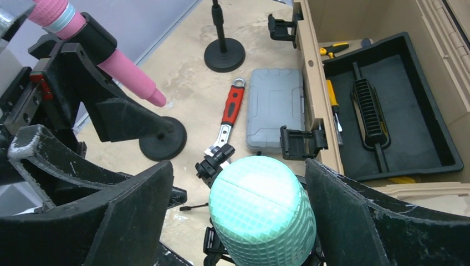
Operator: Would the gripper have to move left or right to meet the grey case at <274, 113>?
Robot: Right, no doubt.
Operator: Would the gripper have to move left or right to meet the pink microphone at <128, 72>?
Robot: Left, no doubt.
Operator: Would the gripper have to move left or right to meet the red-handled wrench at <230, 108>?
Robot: Left, no doubt.
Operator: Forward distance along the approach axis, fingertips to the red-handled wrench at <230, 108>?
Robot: Around 13.7 inches to go.
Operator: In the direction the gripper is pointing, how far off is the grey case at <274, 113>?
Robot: The grey case at <274, 113> is 11.9 inches ahead.
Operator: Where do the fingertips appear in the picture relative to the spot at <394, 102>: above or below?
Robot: The fingertips appear below the spot at <394, 102> in the picture.
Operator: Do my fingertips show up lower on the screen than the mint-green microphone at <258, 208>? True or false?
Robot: False.
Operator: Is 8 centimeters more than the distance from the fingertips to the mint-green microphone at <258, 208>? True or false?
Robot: True
